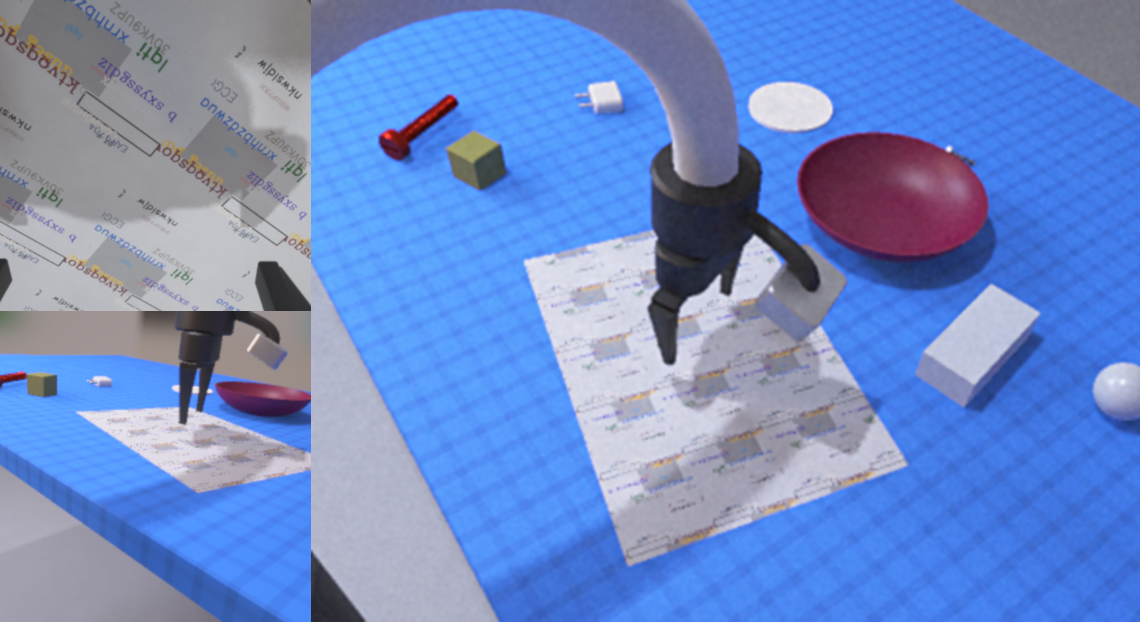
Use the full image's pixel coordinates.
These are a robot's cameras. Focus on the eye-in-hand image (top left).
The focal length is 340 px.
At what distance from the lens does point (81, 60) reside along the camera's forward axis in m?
0.10

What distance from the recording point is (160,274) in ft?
0.44

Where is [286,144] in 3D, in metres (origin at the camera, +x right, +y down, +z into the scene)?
(0.043, -0.004, 0.110)

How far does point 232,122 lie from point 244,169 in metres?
0.02

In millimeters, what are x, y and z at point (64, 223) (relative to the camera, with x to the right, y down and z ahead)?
(-34, 25, 125)

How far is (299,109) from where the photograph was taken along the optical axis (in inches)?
4.14

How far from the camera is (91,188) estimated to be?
0.390 feet

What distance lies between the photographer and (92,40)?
9.9 centimetres

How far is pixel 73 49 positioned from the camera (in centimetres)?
10.0

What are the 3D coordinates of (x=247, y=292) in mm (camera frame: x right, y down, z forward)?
(38, 57, 137)

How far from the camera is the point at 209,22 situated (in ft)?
0.32

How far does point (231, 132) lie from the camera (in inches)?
4.29

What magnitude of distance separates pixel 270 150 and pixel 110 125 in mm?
53

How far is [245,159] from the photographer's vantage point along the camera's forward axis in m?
0.11
